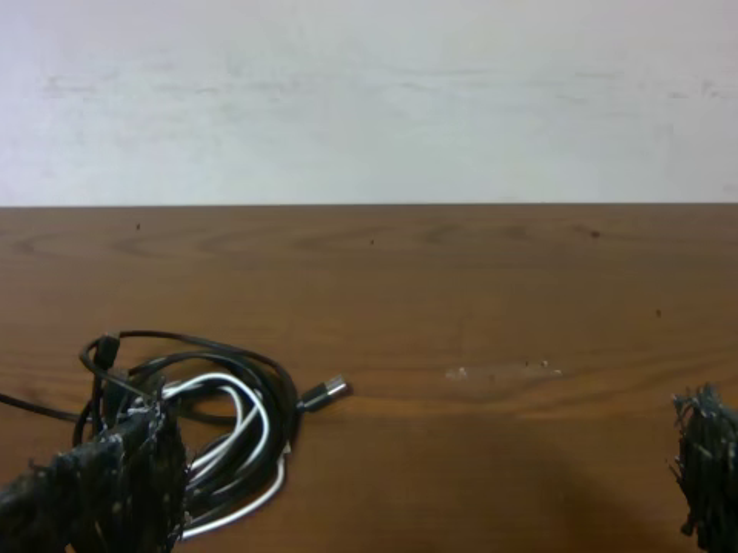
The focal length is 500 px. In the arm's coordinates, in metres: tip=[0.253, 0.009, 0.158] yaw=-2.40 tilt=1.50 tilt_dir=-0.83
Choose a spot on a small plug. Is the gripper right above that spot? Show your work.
Small plug: at (329, 390)
Where the gripper would land: below the image
Offset right in the image ≈ -0.066 m
Offset up in the image ≈ 0.185 m
Image right, in the arm's axes = (cos(yaw), sin(yaw)) = (cos(-2.40), sin(-2.40)) = (-0.737, -0.675)
Image up, in the arm's axes = (-sin(yaw), cos(yaw)) = (0.675, -0.737)
Move = offset right × image right + offset up × image up = -0.066 × (-0.737, -0.675) + 0.185 × (0.675, -0.737) = (0.174, -0.092) m
New position = tip + move = (0.253, 0.009) + (0.174, -0.092) = (0.427, -0.083) m
Distance to move = √(0.174² + (-0.092)²) = 0.197 m
Lined up (within 0.02 m)? 0.197 ≥ 0.02, so no
